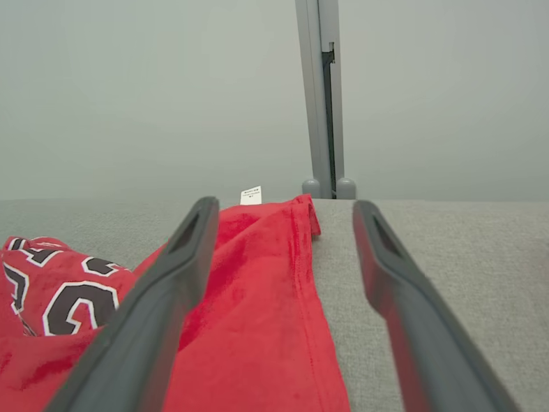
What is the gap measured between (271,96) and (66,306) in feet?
1.620

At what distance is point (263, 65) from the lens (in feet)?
1.945

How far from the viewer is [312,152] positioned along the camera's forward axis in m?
0.657

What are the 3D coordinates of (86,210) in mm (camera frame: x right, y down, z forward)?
(-253, 5, 467)

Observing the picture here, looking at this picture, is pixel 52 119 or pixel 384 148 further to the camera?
pixel 52 119

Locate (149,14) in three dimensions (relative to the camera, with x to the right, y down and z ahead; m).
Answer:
(-0.223, -0.344, 0.596)

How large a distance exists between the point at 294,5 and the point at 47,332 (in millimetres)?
535

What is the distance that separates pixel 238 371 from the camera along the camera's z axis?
0.674ft

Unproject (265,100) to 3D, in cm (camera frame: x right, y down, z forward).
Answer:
(-1.7, -19.8, 62.4)

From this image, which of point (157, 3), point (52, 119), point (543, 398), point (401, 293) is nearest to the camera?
point (401, 293)

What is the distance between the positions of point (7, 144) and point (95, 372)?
105.8 cm

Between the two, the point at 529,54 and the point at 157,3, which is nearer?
the point at 529,54

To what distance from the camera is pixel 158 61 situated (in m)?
0.639

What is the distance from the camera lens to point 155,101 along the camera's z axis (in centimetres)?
68.8

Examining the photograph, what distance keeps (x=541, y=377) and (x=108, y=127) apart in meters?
0.816

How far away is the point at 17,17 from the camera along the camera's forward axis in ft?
2.197

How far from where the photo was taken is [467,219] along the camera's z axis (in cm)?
33.1

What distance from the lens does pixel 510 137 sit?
0.545m

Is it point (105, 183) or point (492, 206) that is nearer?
point (492, 206)

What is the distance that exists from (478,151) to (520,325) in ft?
1.447

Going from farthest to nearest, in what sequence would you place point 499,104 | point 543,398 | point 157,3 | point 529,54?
point 157,3 > point 499,104 > point 529,54 > point 543,398

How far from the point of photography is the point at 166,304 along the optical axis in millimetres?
74

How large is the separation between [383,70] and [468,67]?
0.130 m
